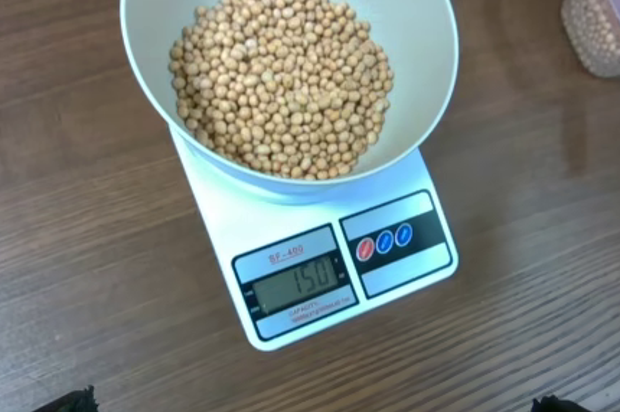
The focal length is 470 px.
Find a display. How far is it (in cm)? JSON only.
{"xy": [300, 283], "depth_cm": 29.5}
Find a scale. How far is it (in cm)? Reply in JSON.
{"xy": [325, 255], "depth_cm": 30.0}
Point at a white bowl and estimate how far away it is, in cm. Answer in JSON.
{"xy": [415, 32], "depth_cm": 27.2}
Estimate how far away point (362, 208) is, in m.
0.307
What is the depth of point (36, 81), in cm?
29.9
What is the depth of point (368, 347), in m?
0.315
